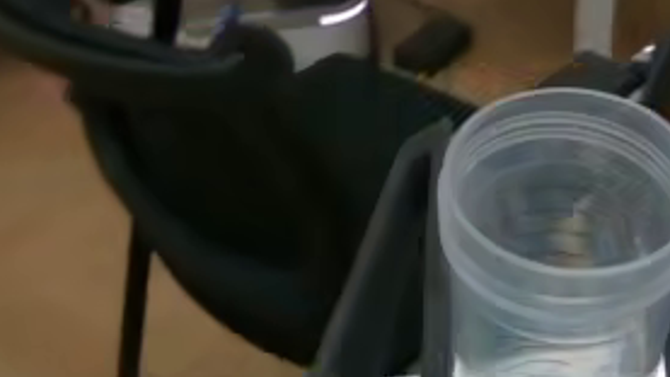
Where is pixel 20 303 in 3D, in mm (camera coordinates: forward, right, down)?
(1508, -544, 203)

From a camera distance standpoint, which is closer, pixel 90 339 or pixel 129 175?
pixel 129 175

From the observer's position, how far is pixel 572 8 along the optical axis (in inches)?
80.39

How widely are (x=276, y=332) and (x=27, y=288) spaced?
926 mm

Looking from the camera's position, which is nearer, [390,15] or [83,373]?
[83,373]

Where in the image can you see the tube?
[567, 310]

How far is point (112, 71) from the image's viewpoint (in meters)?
0.528

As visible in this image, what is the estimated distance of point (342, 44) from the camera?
5.805ft

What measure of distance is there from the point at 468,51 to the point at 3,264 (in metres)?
1.117

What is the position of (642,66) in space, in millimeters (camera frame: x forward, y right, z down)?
(694, 287, -115)

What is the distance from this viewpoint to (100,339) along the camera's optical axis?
1407 mm

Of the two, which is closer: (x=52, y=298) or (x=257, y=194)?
(x=257, y=194)

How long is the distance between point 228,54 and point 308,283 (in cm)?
25.4

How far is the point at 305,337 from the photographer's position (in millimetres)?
720

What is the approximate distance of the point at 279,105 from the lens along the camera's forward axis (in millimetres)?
524

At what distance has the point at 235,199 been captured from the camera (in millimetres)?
732

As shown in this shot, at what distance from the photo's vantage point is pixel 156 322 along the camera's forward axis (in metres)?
1.440

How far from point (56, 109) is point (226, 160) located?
4.549ft
